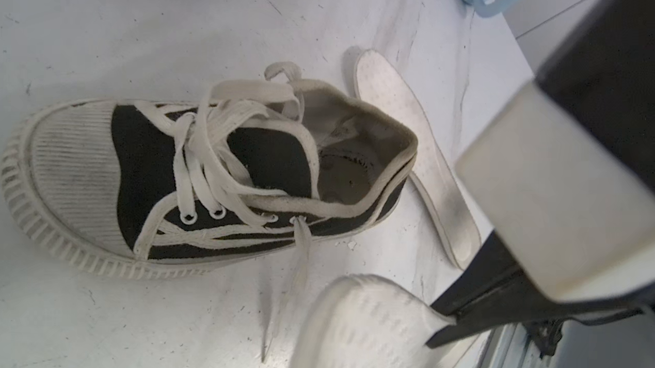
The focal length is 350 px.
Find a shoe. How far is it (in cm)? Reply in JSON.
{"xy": [173, 188], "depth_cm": 17.5}
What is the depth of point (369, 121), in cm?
22.8
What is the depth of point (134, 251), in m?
0.173
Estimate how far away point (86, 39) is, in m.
0.211
